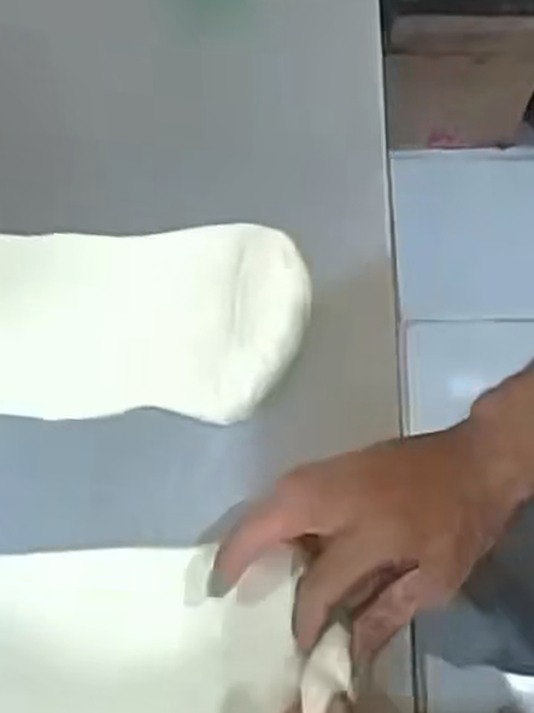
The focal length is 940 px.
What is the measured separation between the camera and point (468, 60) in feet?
4.296

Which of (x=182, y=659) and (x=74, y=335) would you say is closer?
(x=182, y=659)

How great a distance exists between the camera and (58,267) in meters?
0.599

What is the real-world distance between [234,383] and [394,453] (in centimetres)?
11.2

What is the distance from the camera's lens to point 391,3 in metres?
0.998

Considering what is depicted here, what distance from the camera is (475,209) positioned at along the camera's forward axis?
1496mm

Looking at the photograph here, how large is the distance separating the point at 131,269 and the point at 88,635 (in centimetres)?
21.7

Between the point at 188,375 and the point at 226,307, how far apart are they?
48mm

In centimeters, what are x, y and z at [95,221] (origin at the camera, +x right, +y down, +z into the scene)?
(-13.4, -10.8, 74.4)

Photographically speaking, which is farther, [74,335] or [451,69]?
[451,69]

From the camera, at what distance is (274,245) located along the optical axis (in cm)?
58.7

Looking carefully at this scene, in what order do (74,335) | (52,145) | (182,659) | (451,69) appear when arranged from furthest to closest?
(451,69) → (52,145) → (74,335) → (182,659)

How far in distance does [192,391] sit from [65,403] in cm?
7.5

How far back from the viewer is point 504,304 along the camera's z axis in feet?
4.733

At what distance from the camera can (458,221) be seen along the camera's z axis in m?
1.488

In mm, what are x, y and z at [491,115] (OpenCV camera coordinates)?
(359, -386, 1452)

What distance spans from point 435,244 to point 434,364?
0.623 feet

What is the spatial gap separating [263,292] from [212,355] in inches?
1.94

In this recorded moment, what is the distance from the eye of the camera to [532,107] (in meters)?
1.477

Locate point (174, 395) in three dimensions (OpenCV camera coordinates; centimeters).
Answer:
(-5.5, 2.2, 56.8)

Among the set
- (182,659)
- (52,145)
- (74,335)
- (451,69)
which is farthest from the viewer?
(451,69)

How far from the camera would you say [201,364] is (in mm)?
571
